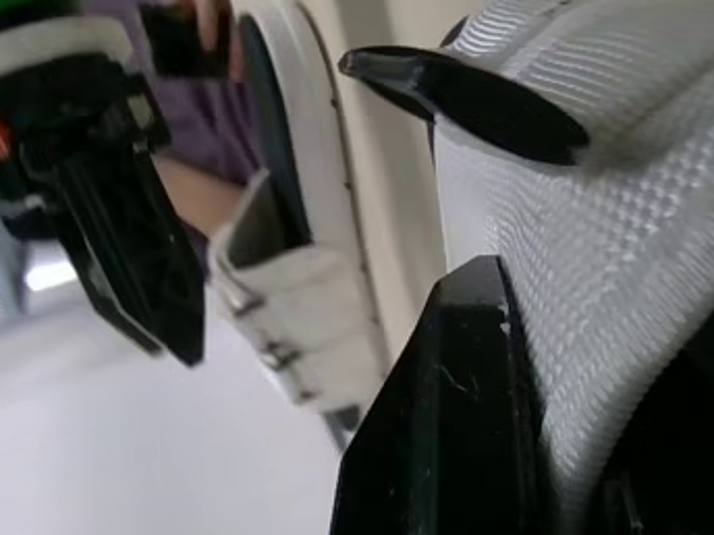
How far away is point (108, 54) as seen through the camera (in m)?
0.28

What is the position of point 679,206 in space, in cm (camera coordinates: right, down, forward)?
(2.3, -0.4, 5.6)

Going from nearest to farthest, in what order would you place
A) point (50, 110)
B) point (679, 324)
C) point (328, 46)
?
point (679, 324) → point (50, 110) → point (328, 46)

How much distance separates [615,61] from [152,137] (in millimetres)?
234

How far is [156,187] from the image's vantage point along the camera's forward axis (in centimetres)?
28.0

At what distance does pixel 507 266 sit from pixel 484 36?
0.116 ft

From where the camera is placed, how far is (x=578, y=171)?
0.214 feet

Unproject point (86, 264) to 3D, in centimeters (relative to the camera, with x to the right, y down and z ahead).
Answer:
(-8.8, -0.1, 28.0)

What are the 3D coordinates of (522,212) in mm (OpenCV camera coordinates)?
(15, -5, 74)

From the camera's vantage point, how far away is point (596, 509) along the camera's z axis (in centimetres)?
6.0

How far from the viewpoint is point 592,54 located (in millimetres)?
71

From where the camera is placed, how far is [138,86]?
27.7 cm

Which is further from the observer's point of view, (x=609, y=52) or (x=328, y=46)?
(x=328, y=46)

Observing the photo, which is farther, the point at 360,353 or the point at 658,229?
the point at 360,353

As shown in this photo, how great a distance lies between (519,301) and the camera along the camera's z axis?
0.07 meters

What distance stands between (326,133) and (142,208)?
0.14m

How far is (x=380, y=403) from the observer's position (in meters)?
0.07

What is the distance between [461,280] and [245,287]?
34.8 cm

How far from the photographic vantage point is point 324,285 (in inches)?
16.76

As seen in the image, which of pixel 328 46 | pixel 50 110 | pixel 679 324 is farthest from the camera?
pixel 328 46

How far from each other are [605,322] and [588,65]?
2.5 cm

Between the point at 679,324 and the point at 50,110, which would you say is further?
the point at 50,110

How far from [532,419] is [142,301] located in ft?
0.73
